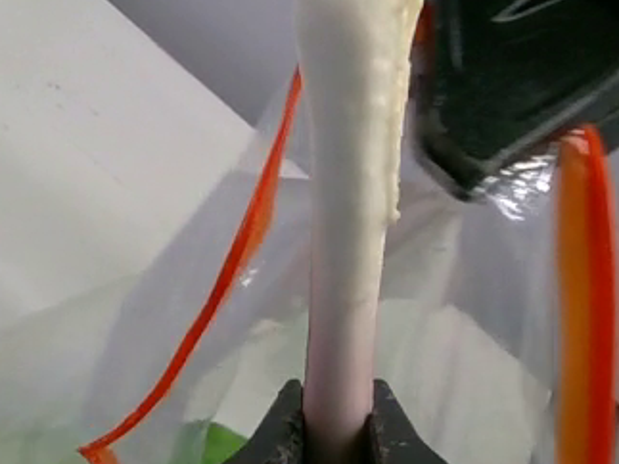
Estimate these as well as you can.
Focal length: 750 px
Query: what's the real distance the white-stemmed stalk seen at <349, 190> to the surface at <322, 194>
Report lengths in centimeters. Digits only.
Result: 0.4
Query: Estimate depth: the white-stemmed stalk seen at <349, 190>. Report lengths in centimeters. Digits only.
Result: 10.1
Query: Tell me how far into the scene the surface at <102, 179> sits, measured from the camera. Report lengths in centimeters. Digits only.
Result: 53.9
Query: How far into the scene is the surface at <363, 160>, counting from the camera (centimeters)? Digits only.
Result: 9.9
Query: Calculate the distance from the surface at <363, 160> to the surface at <100, 217>. Report lengths in centimeters. Digits only.
Result: 43.1
